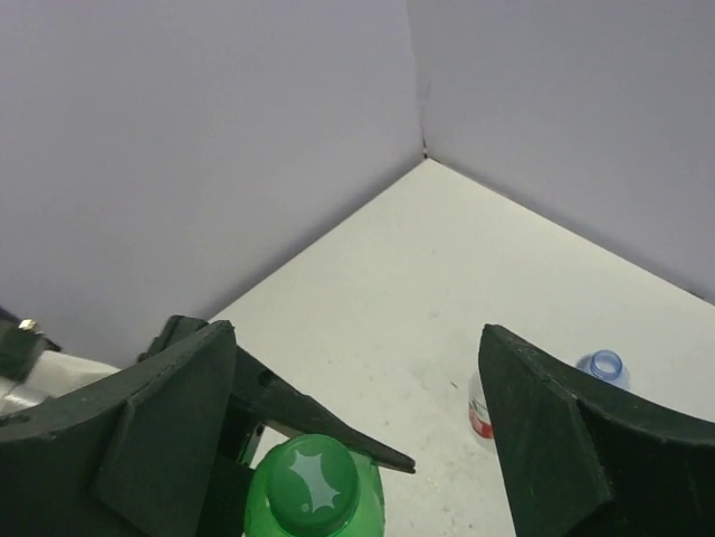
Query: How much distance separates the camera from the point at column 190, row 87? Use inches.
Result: 26 inches
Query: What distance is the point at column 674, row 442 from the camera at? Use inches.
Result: 2 inches
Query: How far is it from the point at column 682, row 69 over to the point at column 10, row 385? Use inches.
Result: 26 inches
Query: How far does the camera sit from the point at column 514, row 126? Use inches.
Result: 31 inches
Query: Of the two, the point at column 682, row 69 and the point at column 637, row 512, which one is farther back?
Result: The point at column 682, row 69
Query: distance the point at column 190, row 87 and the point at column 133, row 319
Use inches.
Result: 15 inches
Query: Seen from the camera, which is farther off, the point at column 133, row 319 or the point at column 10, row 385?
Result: The point at column 133, row 319
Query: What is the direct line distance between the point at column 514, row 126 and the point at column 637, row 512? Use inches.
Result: 32 inches
